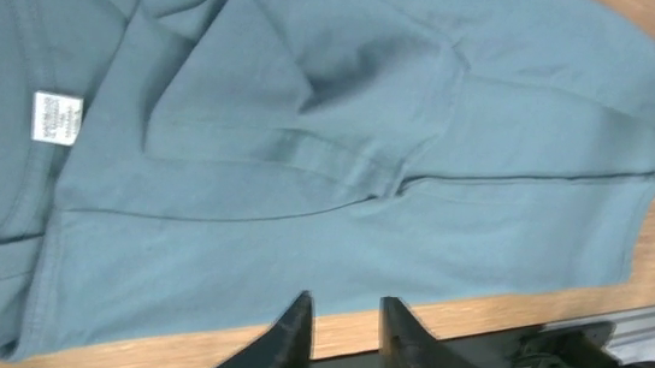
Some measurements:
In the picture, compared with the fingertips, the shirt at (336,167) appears higher.
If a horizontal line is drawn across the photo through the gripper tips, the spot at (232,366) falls below it.
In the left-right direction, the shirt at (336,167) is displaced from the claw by 1.2 cm left.
